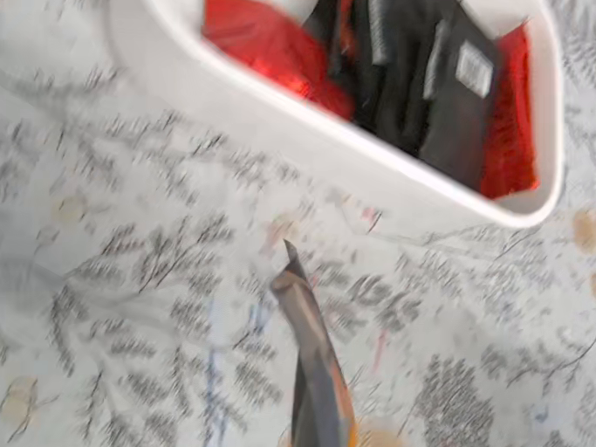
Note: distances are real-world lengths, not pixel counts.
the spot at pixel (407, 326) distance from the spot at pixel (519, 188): 94 mm
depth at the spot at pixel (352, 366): 291 mm
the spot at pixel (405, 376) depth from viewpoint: 308 mm
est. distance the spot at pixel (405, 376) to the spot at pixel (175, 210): 144 mm
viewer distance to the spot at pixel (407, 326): 317 mm
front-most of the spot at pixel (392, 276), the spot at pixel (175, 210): The spot at pixel (175, 210)
